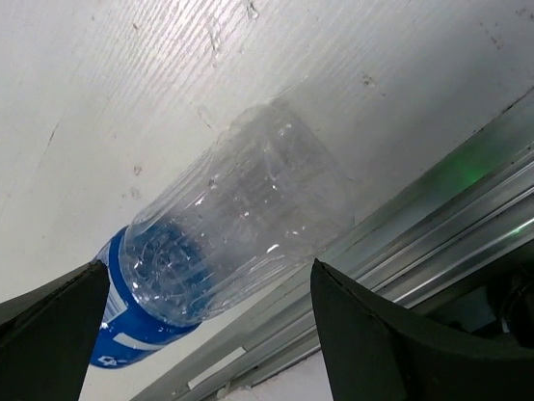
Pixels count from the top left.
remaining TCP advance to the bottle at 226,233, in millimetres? 50
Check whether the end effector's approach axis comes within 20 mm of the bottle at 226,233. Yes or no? no
